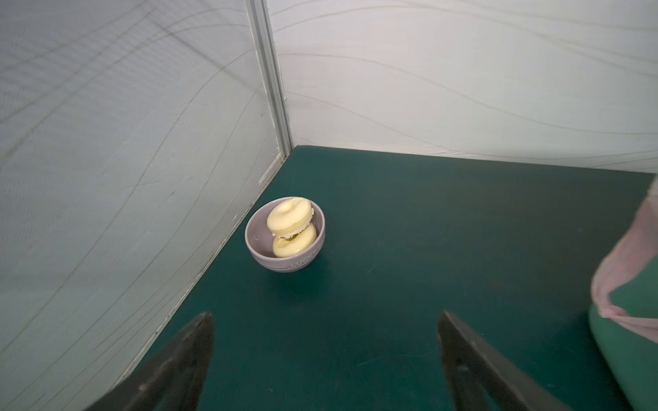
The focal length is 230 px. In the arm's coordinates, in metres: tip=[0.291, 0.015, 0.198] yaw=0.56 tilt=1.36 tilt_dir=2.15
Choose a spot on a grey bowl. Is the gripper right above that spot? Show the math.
Grey bowl: pixel (284, 264)
Spot straight below the gripper: below the image
Offset right in the image: about -0.066 m
Offset up in the image: about 0.135 m
Image right, in the arm's axes = (cos(yaw), sin(yaw)) = (cos(0.56), sin(0.56)) = (0.847, 0.531)
Image up, in the arm's axes = (-sin(yaw), cos(yaw)) = (-0.531, 0.847)
Move = offset right * image right + offset up * image up = -0.066 * (0.847, 0.531) + 0.135 * (-0.531, 0.847) = (-0.128, 0.079) m
New position = tip + move = (0.291, 0.015) + (-0.128, 0.079) = (0.163, 0.094) m
Distance to move = sqrt((-0.128)^2 + 0.079^2) = 0.150 m
Lined up (within 0.02 m)? 0.150 >= 0.02, so no
